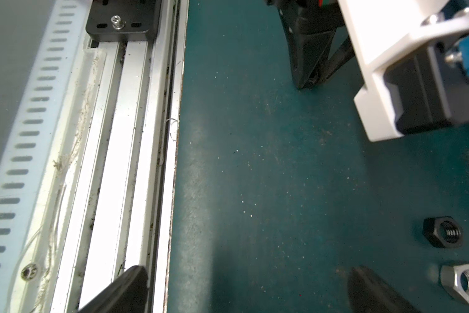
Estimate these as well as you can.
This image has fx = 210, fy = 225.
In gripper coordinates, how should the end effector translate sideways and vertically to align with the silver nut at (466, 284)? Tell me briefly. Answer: Go 16.7 centimeters right and 6.2 centimeters down.
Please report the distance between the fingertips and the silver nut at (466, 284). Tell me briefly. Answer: My estimate: 18.3 centimeters.
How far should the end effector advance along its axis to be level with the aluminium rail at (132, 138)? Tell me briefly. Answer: Something like 11.5 centimeters.
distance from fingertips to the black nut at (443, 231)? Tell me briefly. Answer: The black nut at (443, 231) is 17.6 centimeters away.
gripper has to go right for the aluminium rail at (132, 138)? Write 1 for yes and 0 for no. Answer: 0
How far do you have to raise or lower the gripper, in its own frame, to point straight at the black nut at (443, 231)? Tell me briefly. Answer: Go 3.6 centimeters down.
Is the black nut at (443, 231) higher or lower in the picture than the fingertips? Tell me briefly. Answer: The black nut at (443, 231) is higher in the picture.
